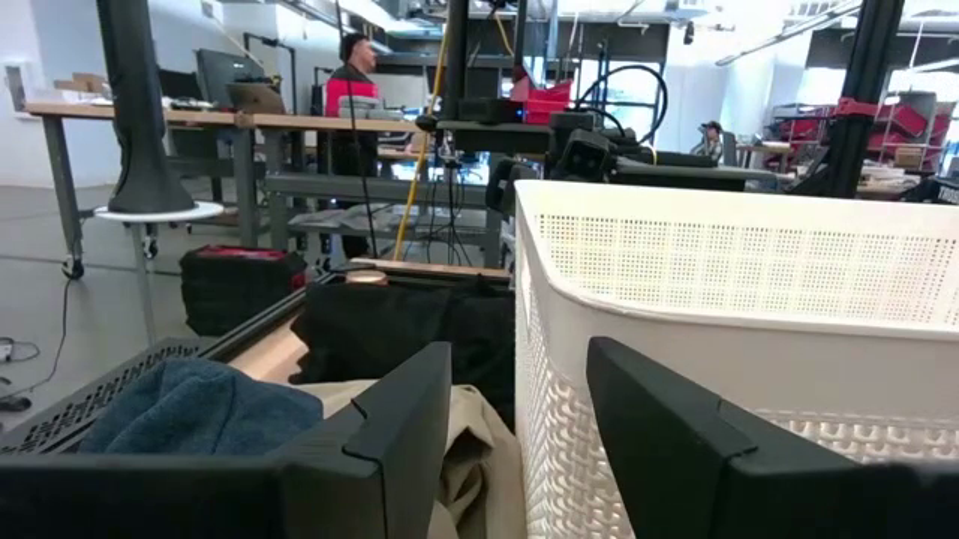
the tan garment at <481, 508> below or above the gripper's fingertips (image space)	below
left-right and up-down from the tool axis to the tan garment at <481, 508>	12 millimetres to the left, then 173 millimetres down
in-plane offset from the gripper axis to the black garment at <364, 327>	122 millimetres to the left, then 144 millimetres down
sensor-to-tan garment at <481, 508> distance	289 millimetres
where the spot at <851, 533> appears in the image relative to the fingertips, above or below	below
